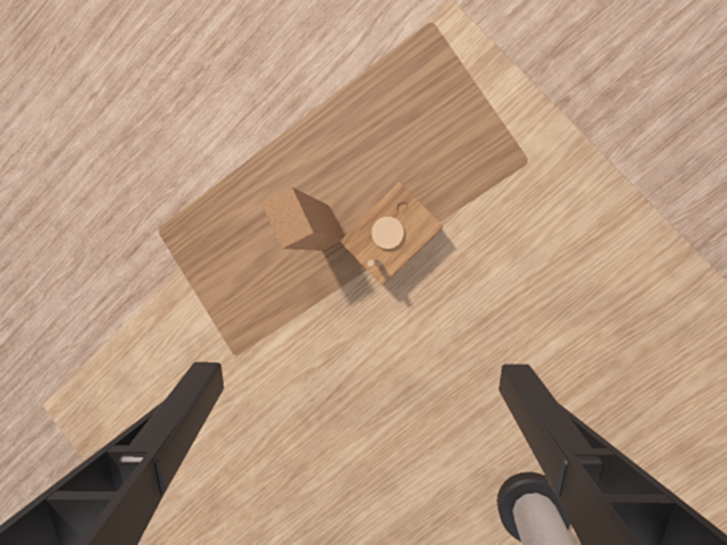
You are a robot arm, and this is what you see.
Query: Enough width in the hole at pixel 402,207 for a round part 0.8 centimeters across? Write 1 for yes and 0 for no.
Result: 1
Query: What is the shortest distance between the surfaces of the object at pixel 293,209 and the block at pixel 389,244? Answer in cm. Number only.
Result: 0.7
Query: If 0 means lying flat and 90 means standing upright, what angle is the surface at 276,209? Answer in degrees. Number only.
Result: 0
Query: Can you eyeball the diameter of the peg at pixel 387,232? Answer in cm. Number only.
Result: 3.9
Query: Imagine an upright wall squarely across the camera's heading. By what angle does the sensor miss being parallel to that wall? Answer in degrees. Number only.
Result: 80
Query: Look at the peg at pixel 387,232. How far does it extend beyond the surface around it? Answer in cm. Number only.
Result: 1.0
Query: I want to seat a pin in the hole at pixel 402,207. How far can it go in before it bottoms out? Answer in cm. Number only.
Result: 0.5
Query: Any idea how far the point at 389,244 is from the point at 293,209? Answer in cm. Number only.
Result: 13.0
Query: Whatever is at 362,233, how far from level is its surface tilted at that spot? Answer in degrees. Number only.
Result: 0
